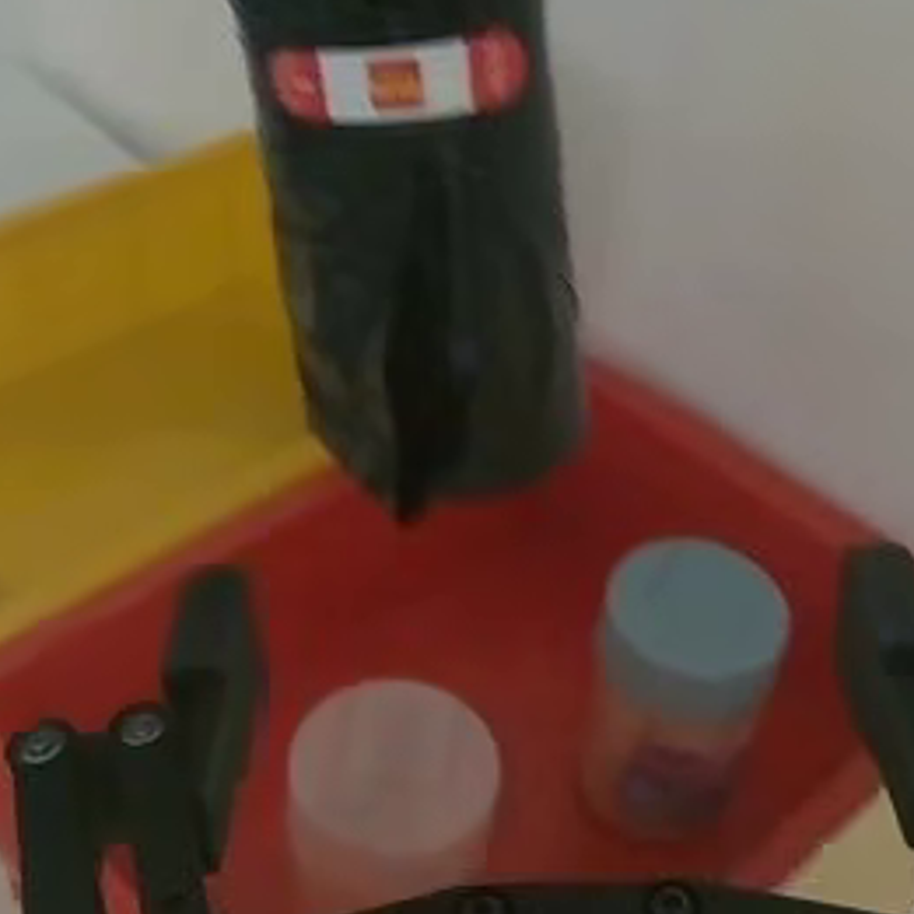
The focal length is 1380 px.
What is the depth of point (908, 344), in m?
0.40
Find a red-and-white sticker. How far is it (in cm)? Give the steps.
Position in the image: (467, 75)
Edge pixels: (276, 93), (526, 69)
Size in pixels = √((526 - 276)² + (93 - 69)²) = 251 px
Actual size ≈ 3.5 cm
Depth = focal length · actual size / size in pixels = 1380 · 3.5 / 251 = 19.2 cm
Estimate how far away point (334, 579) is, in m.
0.43
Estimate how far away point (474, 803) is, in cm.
31.5
